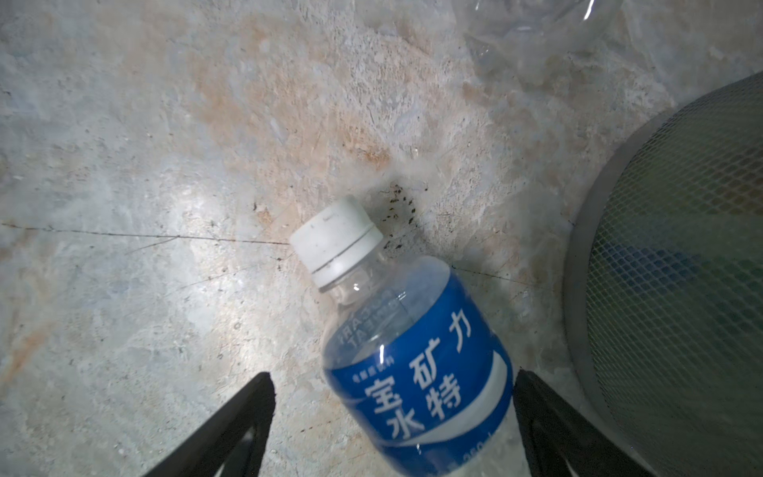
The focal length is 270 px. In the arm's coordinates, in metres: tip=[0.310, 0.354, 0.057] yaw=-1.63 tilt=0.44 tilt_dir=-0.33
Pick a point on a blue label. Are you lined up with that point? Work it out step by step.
Blue label: at (413, 355)
Where the gripper would land: (388, 388)
Offset right in the image ≈ 0.005 m
Offset up in the image ≈ 0.018 m
Image right, in the arm's axes = (cos(yaw), sin(yaw)) = (cos(-1.63), sin(-1.63)) = (-0.059, -0.998)
Image up, in the arm's axes = (-sin(yaw), cos(yaw)) = (0.998, -0.059)
Move = offset right × image right + offset up × image up = 0.005 × (-0.059, -0.998) + 0.018 × (0.998, -0.059) = (0.018, -0.006) m
Target = tip + move = (0.310, 0.354) + (0.018, -0.006) = (0.328, 0.348) m
Distance to move = √(0.018² + (-0.006)²) = 0.019 m
Lined up (within 0.02 m)? 0.019 < 0.02, so yes
